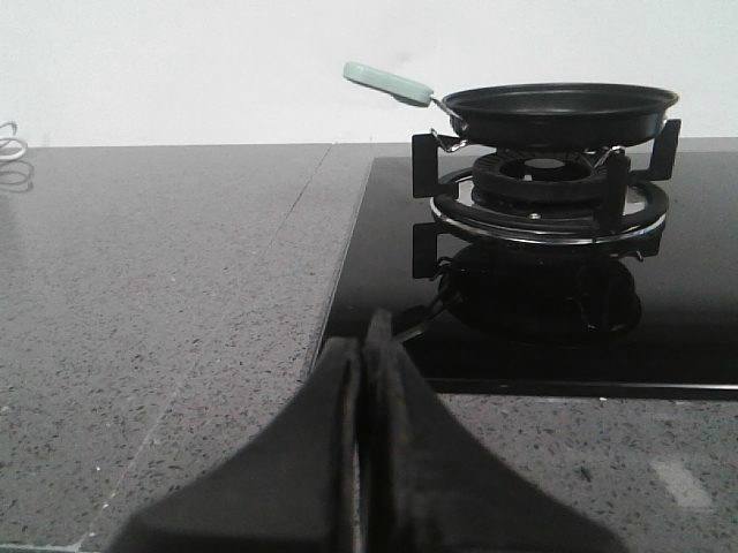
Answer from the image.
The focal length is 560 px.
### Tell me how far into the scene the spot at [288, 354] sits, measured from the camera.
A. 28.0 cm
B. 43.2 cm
A

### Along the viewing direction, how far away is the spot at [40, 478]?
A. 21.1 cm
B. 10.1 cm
A

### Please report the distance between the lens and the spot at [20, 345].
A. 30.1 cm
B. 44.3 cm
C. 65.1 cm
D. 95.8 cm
A

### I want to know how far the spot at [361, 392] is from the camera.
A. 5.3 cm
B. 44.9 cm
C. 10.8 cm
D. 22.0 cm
C

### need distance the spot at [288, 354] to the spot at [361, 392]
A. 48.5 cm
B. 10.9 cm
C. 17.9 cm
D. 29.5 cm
C

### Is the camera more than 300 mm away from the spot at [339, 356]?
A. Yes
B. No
B

